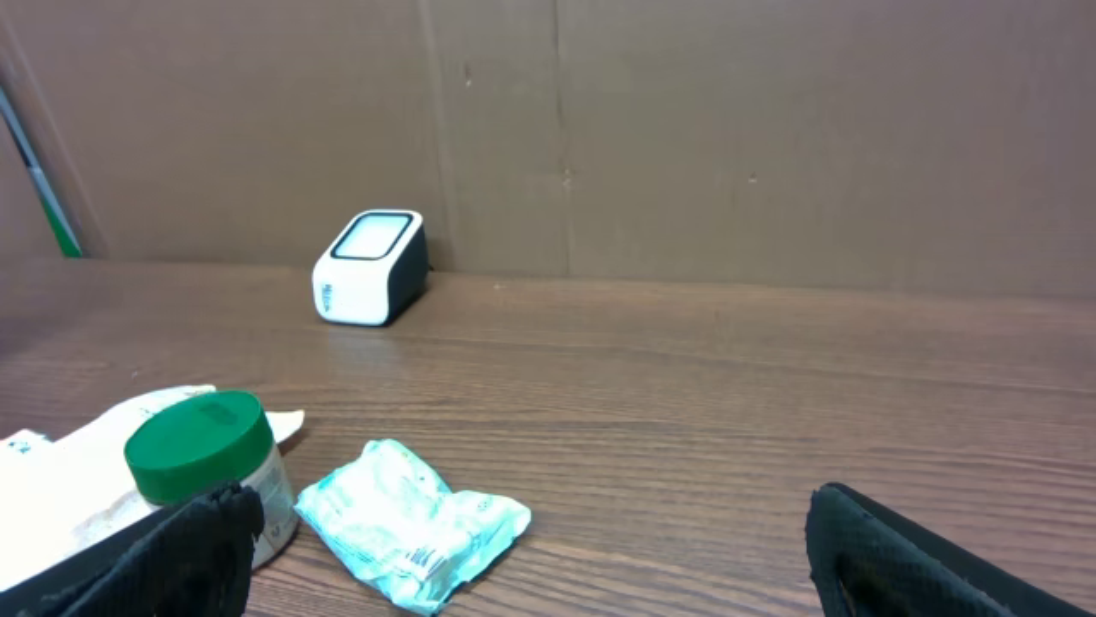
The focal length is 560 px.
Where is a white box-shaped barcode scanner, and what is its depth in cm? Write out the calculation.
Position in the image: (370, 271)
Edge pixels: (314, 267), (428, 267)
Size in the image = 428 - 314 = 114 px
Actual size: about 12.0 cm
Distance = focal length * actual size / size in the image = 560 * 12.0 / 114 = 58.9 cm
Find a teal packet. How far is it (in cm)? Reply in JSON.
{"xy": [416, 537], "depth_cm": 29.3}
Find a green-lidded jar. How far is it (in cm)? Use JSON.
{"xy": [202, 444], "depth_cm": 27.9}
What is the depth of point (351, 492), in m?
0.32
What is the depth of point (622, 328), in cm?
53.4
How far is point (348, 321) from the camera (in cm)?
57.3
